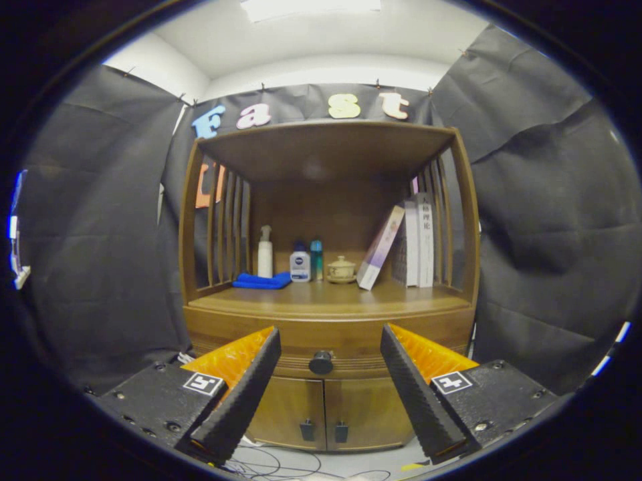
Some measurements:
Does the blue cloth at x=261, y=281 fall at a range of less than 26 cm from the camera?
No
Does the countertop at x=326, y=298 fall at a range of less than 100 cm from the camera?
Yes
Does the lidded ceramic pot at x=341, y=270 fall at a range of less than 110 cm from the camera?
Yes
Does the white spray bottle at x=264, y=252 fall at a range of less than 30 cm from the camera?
No
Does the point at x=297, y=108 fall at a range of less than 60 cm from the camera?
No
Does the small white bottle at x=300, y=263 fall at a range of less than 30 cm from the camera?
No
